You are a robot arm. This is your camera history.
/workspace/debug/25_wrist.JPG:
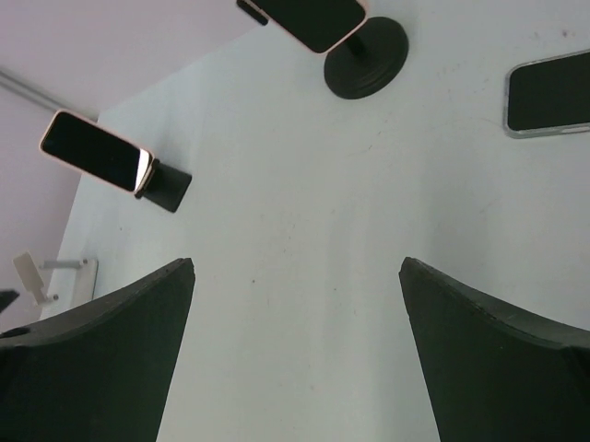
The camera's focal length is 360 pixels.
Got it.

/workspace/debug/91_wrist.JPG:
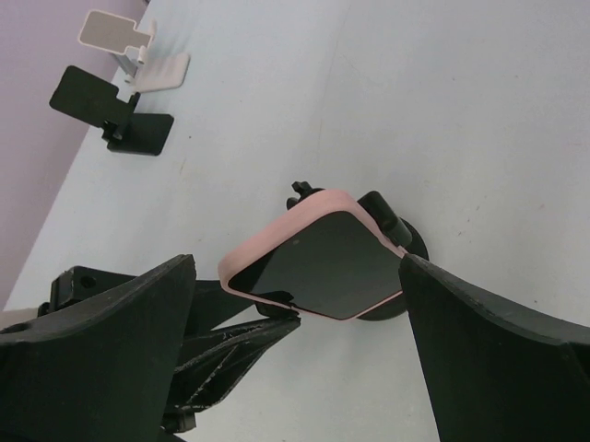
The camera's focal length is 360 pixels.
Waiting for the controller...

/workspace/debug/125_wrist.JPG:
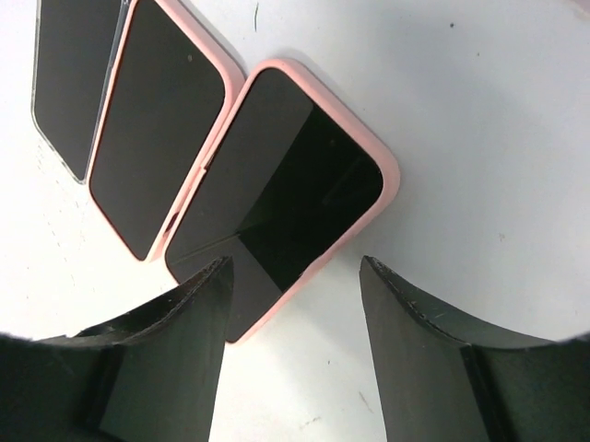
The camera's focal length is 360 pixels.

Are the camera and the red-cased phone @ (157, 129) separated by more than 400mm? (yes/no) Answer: No
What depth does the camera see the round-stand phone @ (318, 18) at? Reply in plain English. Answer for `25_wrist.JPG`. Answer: 348mm.
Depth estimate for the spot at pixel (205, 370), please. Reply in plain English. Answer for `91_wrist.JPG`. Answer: It's about 210mm away.
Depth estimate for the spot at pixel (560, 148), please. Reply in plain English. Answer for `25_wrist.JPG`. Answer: Approximately 302mm.
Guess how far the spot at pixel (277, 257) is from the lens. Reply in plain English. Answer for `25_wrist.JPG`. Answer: 438mm, roughly.
